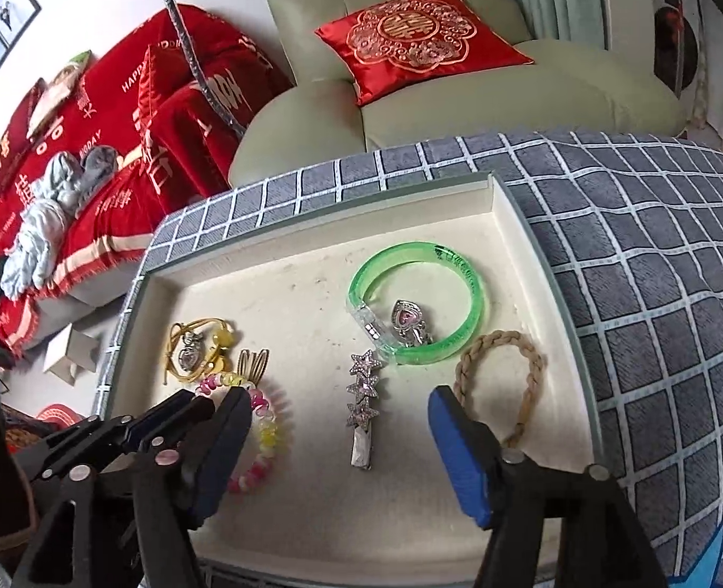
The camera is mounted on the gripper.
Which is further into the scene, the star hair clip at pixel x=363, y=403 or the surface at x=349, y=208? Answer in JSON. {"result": "surface at x=349, y=208"}
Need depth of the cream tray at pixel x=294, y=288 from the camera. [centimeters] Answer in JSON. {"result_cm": 22.0}
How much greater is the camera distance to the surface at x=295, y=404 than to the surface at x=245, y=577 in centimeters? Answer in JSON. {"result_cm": 7.4}
